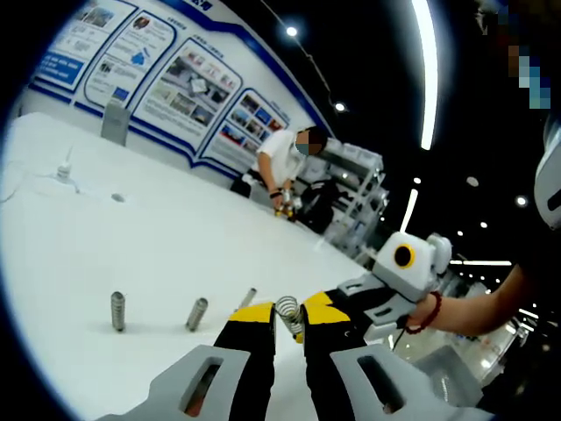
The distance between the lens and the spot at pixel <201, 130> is 185.3 cm.
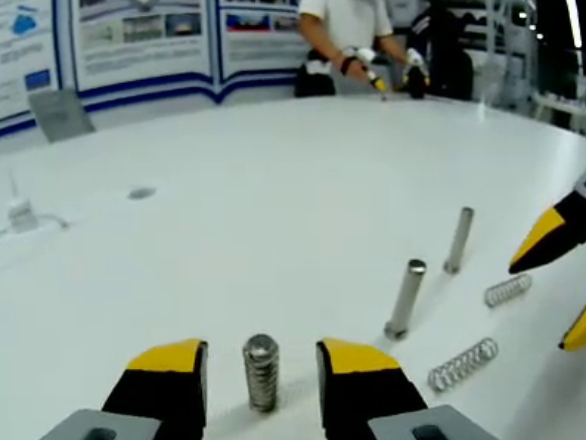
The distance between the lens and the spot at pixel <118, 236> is 29.5 cm.
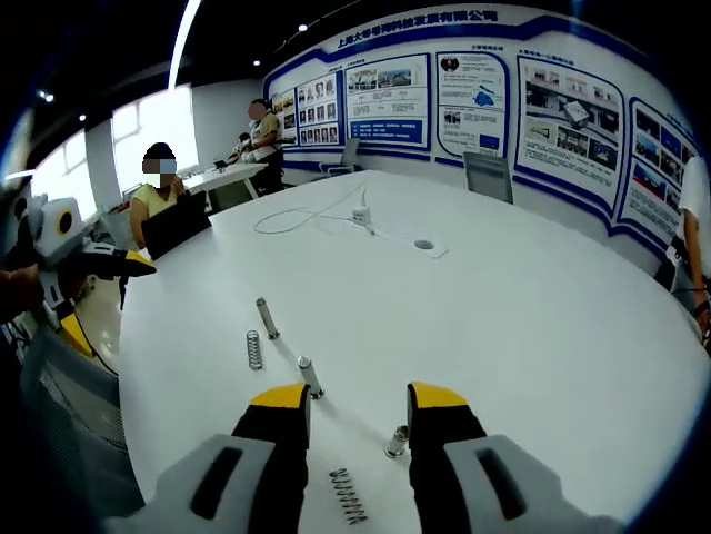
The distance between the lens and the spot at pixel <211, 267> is 42.0 cm.
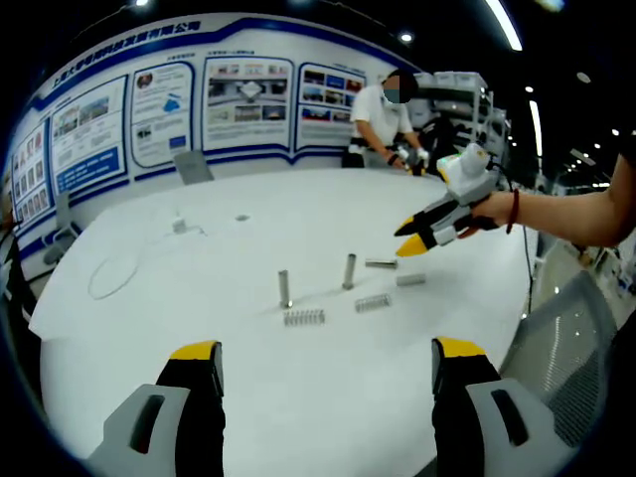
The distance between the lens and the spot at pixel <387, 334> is 24.5 cm.
